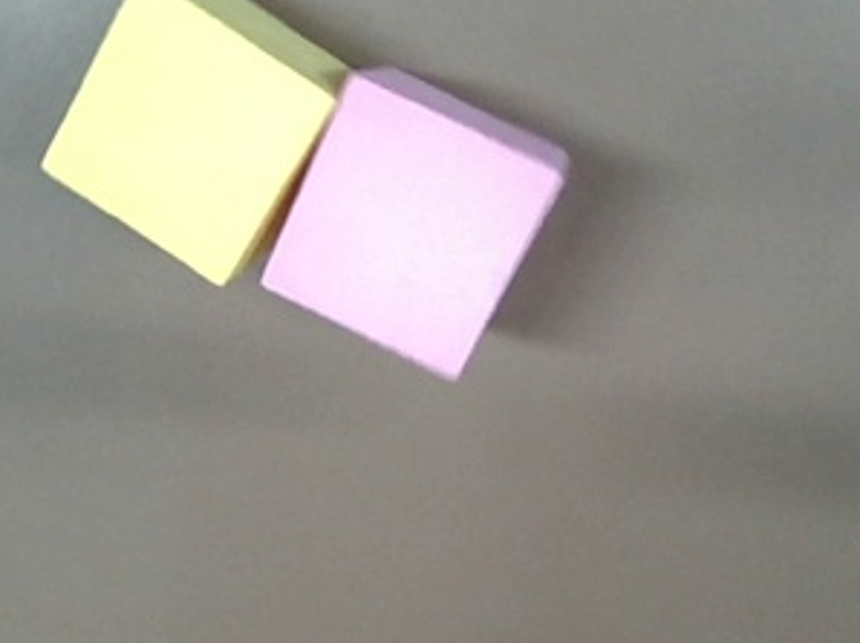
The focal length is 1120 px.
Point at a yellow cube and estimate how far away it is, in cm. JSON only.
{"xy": [203, 105], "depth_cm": 28.9}
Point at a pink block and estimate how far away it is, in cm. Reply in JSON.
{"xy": [422, 206], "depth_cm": 28.9}
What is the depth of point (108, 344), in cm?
38.0
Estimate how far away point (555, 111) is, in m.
0.334
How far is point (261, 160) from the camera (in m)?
0.290
